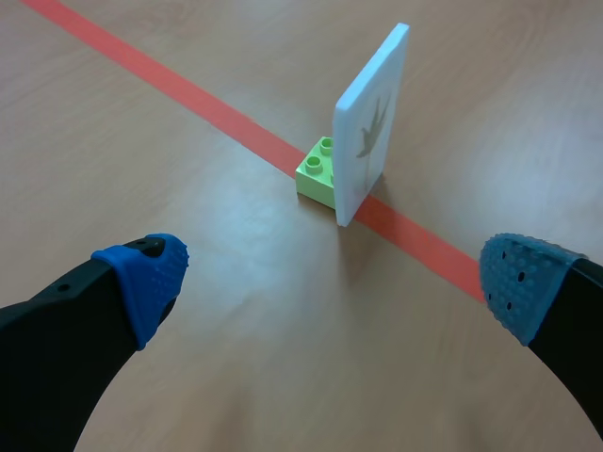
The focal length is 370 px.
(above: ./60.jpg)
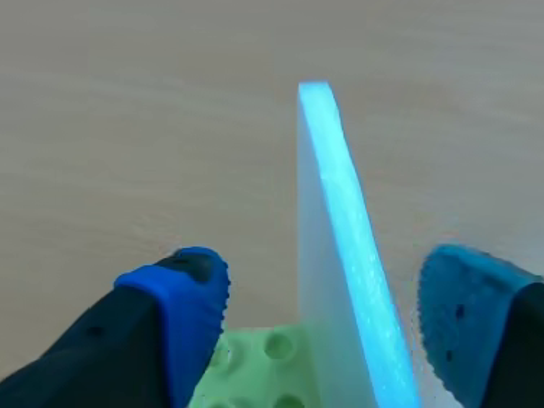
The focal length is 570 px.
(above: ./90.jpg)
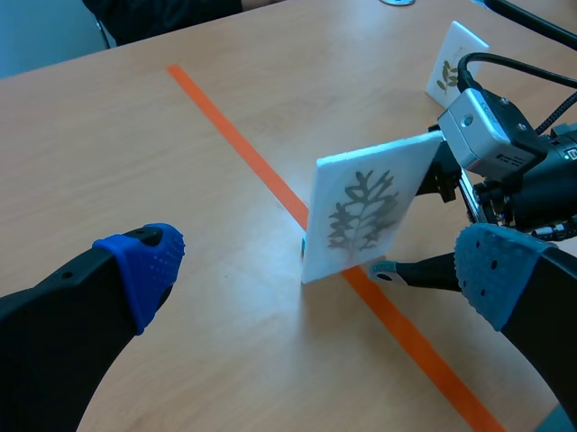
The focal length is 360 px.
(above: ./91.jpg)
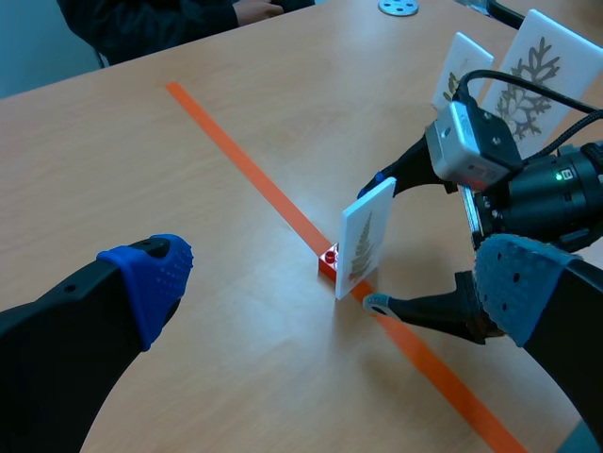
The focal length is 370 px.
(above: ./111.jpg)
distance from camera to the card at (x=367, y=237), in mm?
Around 282 mm
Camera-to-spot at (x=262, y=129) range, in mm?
Around 448 mm
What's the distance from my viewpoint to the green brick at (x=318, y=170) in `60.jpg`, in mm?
Around 196 mm
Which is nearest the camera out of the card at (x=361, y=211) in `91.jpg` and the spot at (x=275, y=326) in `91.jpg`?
The card at (x=361, y=211) in `91.jpg`
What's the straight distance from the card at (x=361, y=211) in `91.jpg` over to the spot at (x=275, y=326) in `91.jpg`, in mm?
Around 123 mm
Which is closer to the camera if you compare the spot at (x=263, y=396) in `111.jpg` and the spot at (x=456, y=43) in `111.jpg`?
The spot at (x=263, y=396) in `111.jpg`
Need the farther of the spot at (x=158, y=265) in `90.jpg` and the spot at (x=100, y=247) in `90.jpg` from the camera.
The spot at (x=100, y=247) in `90.jpg`
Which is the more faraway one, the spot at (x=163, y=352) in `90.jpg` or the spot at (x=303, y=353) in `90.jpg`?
The spot at (x=303, y=353) in `90.jpg`
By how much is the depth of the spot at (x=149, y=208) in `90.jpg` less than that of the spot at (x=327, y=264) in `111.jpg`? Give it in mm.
116 mm
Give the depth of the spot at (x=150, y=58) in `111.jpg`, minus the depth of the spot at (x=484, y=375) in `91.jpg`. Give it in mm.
247 mm
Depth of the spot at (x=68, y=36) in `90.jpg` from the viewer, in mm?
Around 279 mm
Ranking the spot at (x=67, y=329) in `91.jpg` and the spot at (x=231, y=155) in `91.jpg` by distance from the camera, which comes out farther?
The spot at (x=231, y=155) in `91.jpg`
